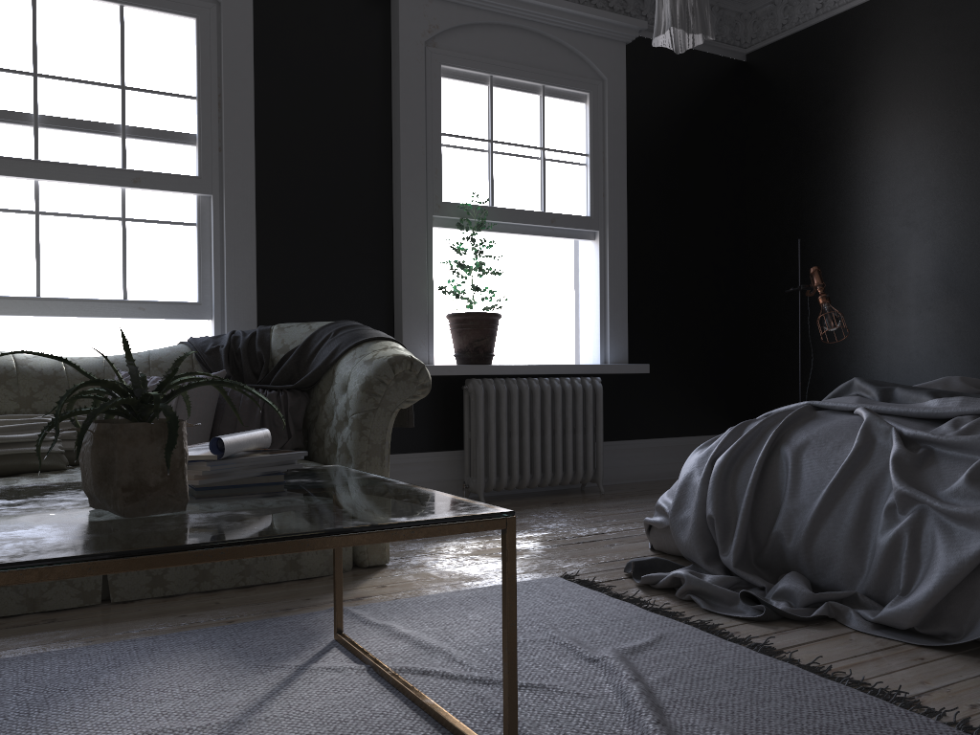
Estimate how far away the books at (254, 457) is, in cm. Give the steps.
Edges: (188, 455), (306, 455)
Real size ≈ 31.4 cm
Apparent size = 306 - 188 = 118 px
Focal length ≈ 850 px
Depth = focal length * real size / apparent size = 850 * 31.4 / 118 = 226.2 cm
